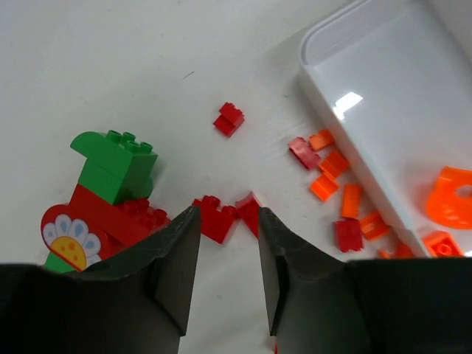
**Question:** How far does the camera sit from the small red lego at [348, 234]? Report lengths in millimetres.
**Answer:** 196 mm

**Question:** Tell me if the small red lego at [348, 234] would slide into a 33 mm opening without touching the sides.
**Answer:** yes

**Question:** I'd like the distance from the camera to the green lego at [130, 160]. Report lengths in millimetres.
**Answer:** 187 mm

